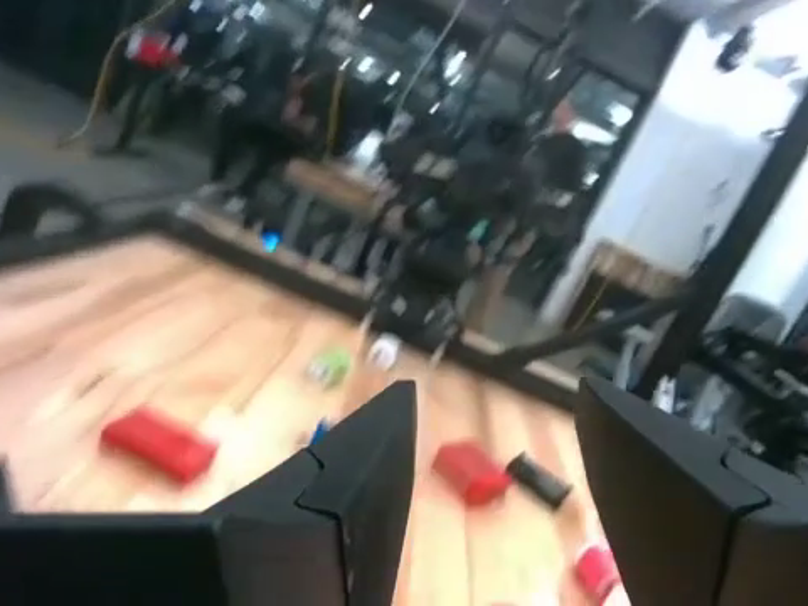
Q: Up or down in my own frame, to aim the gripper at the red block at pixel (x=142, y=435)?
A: Shift down.
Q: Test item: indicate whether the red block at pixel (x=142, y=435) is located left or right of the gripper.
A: I'd say left.
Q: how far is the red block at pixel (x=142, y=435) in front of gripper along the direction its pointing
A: 8.3 inches from the fingertips.
